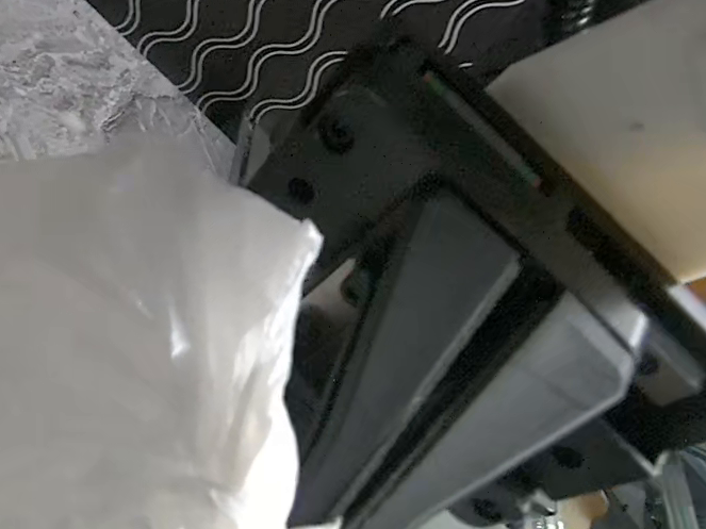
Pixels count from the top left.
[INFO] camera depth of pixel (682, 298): 16.4 centimeters
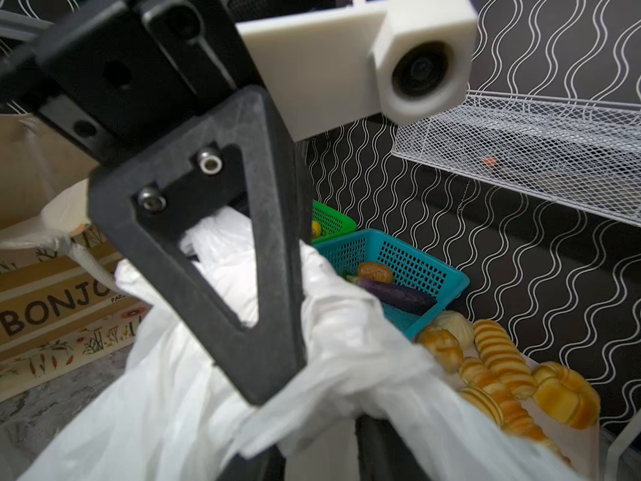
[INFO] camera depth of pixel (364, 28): 8.9 centimeters
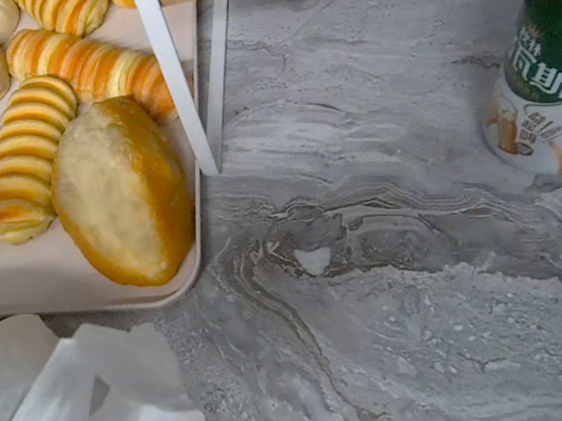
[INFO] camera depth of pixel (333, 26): 45.4 centimeters
